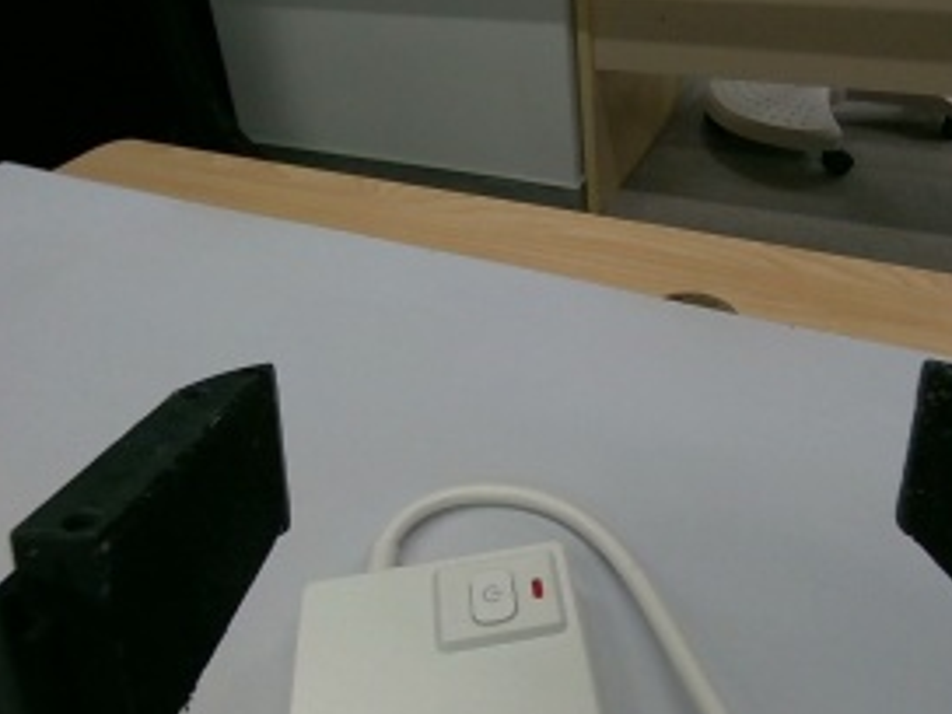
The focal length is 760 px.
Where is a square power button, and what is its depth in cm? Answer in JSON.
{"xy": [498, 593], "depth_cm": 23.2}
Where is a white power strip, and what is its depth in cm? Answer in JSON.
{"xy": [442, 684], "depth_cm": 21.3}
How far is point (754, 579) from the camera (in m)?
0.258
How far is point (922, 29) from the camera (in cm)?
123.9
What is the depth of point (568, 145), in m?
1.587
